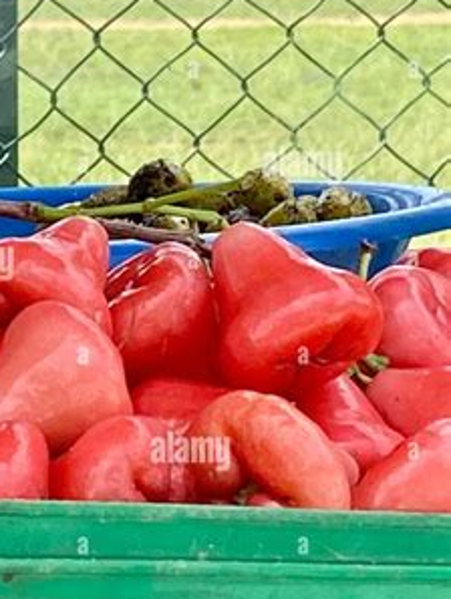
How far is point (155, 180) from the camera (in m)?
2.35
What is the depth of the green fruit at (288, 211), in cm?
228.9
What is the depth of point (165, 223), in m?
2.19
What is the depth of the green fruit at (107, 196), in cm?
235.0
